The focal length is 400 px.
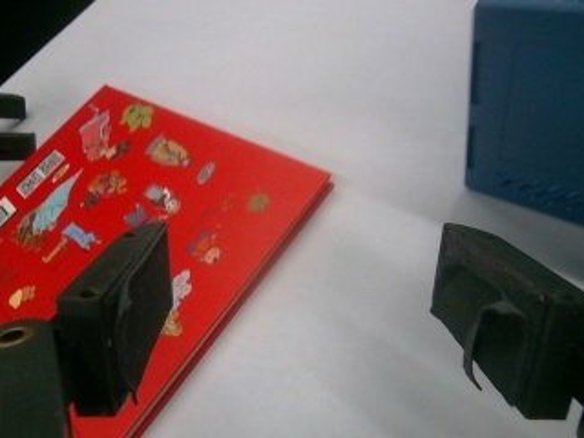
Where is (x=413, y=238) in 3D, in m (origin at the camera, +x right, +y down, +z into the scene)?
(0.054, 0.009, 0.181)

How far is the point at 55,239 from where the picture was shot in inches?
9.63

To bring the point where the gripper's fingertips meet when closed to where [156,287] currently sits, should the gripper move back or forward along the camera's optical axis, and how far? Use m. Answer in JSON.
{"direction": "back", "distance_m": 0.028}

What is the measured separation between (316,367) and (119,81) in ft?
1.011

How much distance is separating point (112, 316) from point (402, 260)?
137mm

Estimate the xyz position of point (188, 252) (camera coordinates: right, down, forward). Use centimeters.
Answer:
(-5.4, 1.8, 20.5)

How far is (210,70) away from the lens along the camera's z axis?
1.003 feet

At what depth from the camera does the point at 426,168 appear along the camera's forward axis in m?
0.197

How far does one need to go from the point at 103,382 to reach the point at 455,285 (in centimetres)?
7.4

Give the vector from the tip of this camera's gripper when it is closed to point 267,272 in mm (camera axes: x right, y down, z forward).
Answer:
(-14, 20, 83)

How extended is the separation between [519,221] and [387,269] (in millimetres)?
56

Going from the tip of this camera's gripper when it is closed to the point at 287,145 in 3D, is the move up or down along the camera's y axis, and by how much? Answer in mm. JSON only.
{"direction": "up", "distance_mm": 51}

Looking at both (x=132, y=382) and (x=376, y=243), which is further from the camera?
(x=376, y=243)

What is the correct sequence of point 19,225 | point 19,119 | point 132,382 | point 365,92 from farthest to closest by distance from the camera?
point 19,119 > point 19,225 > point 365,92 > point 132,382

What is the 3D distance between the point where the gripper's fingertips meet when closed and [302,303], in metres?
0.077

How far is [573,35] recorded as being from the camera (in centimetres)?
10.7

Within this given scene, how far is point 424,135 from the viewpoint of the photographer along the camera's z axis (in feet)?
0.683

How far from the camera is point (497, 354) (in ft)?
0.252

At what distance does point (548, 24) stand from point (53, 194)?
0.289 m

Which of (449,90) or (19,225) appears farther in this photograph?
(19,225)

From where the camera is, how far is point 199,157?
24.1 cm

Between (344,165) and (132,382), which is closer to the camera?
(132,382)

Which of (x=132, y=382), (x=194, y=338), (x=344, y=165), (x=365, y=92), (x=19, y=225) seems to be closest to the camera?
(x=132, y=382)

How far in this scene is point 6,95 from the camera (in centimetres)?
36.1

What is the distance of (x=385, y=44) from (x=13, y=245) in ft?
0.918

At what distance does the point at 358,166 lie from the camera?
8.32 inches

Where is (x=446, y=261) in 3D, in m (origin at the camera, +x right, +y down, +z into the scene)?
(0.035, 0.010, 0.092)
